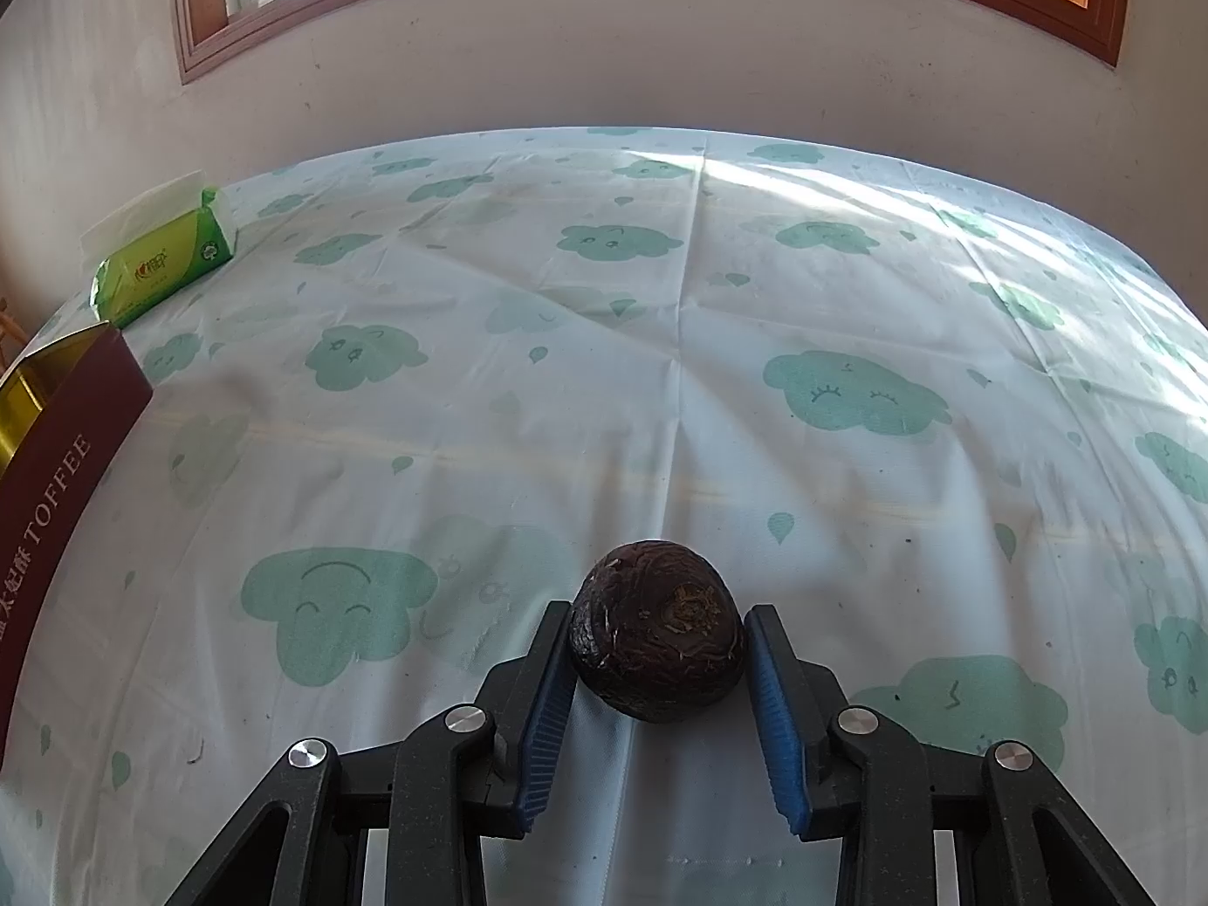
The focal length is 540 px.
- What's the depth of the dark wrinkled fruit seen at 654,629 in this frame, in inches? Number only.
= 4.1
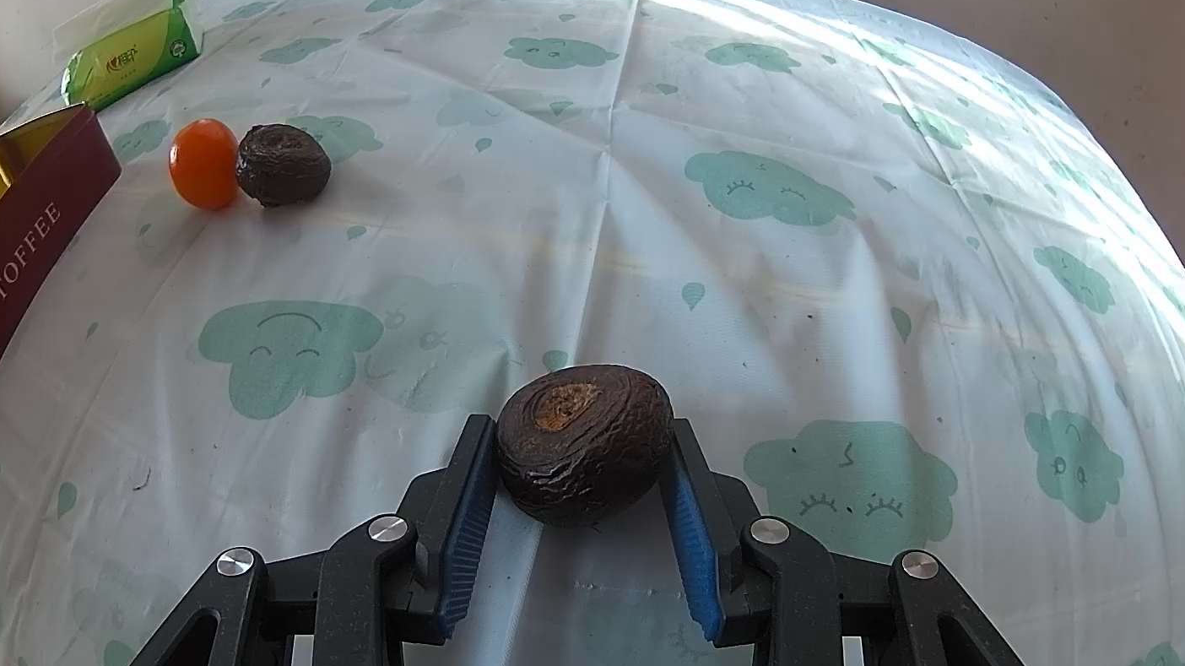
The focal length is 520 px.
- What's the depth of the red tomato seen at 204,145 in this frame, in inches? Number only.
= 6.5
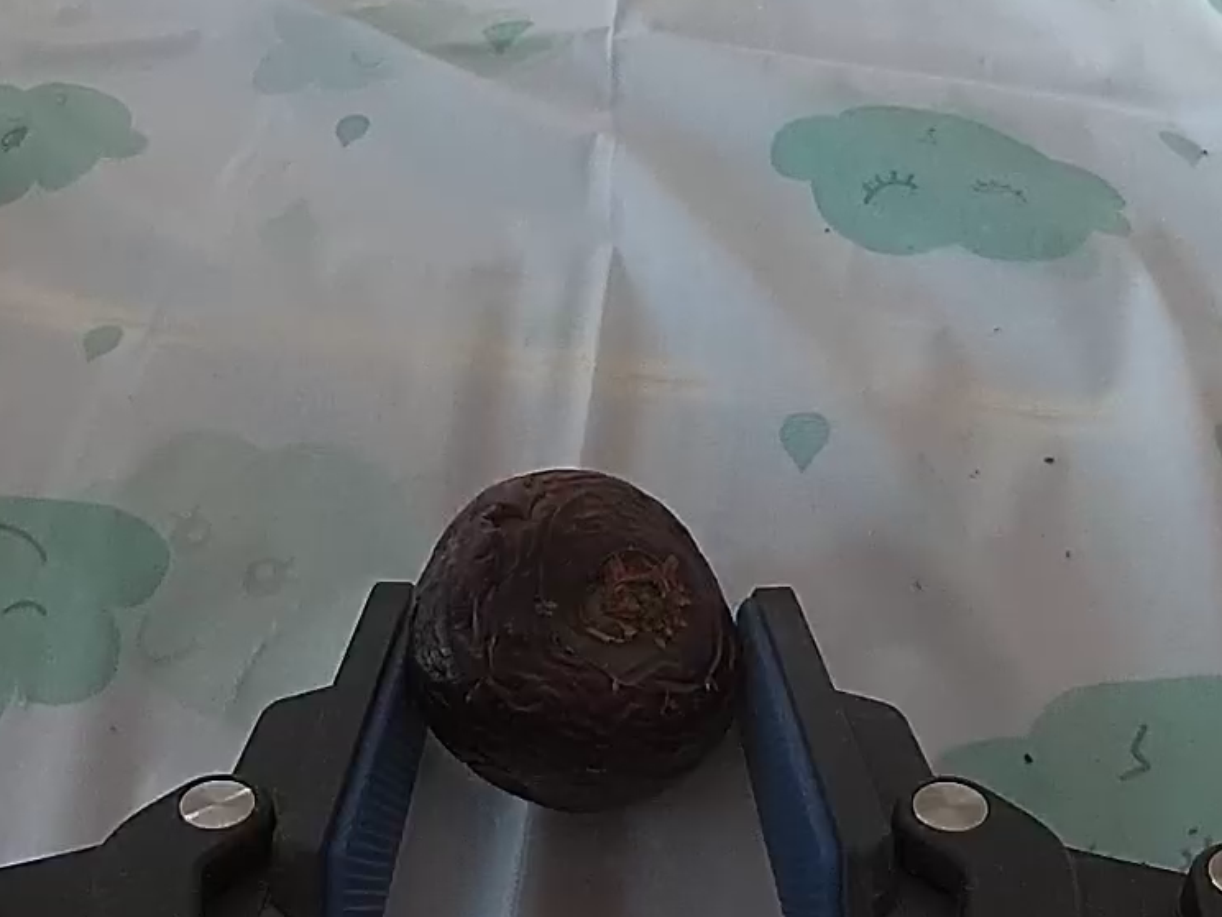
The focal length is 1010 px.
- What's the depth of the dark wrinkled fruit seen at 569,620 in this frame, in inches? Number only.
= 4.1
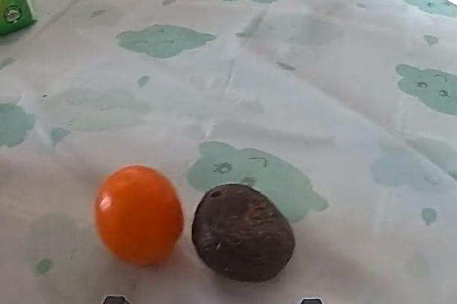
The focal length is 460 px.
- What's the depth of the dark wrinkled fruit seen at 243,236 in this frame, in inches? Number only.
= 6.3
